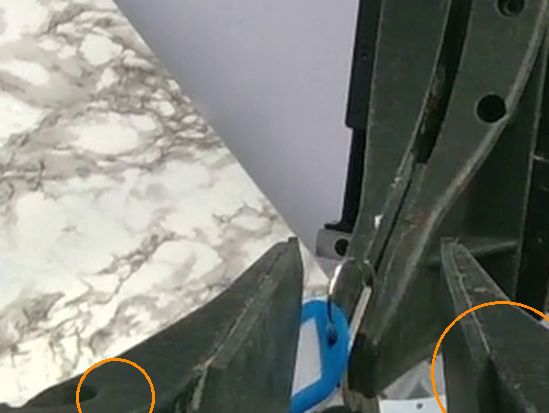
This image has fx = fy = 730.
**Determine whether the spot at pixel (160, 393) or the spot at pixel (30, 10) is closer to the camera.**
the spot at pixel (160, 393)

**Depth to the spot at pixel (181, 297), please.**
74.6 centimeters

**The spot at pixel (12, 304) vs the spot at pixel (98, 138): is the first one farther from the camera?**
nope

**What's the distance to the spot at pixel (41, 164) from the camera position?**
73.3 centimeters

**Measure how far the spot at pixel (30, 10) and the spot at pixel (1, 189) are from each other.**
24.3 centimeters

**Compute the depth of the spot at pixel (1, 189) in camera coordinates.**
69.1 centimeters

